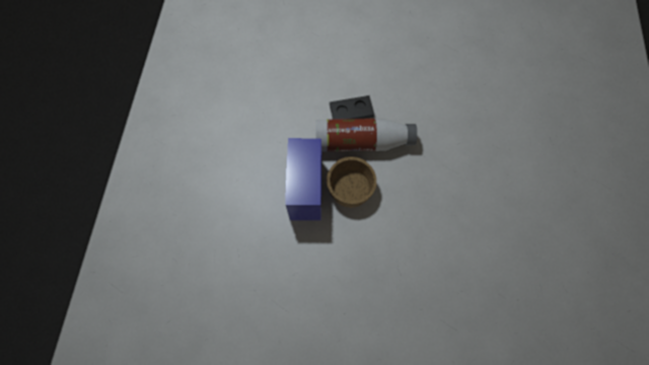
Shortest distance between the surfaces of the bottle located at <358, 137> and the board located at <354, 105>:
1.1 centimeters
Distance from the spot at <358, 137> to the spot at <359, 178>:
5.9 centimeters
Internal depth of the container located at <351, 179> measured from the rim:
2.8 centimeters
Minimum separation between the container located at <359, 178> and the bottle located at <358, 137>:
1.6 centimeters
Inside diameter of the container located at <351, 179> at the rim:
5.8 centimeters
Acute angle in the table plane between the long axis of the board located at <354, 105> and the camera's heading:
79 degrees
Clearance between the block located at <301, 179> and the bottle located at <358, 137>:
0.5 centimeters
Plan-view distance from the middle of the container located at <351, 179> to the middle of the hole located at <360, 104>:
12.9 centimeters
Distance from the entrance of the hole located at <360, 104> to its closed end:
0.6 centimeters
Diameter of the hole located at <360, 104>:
1.7 centimeters
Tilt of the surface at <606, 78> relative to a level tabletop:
0 degrees
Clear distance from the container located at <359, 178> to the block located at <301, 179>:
0.8 centimeters
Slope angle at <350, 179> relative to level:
0 degrees
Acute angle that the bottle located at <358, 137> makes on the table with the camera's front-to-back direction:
89 degrees
